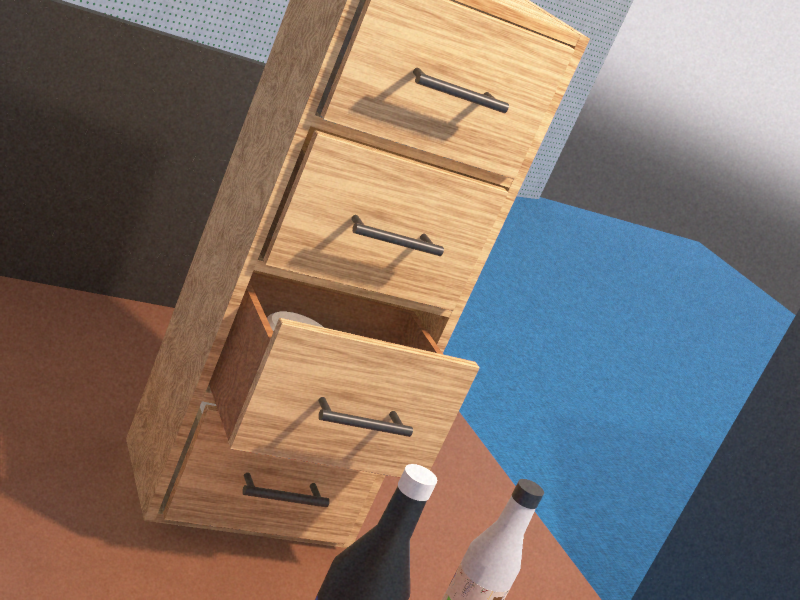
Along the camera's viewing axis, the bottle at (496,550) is 4.1 ft out.
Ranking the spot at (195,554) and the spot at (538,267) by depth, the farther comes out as the spot at (538,267).
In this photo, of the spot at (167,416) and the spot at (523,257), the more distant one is the spot at (523,257).
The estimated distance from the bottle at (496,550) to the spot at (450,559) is 0.9 ft.
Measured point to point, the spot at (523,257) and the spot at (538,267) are 0.3 ft apart.
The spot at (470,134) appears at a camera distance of 4.0 ft.
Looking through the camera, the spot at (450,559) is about 5.0 ft away.
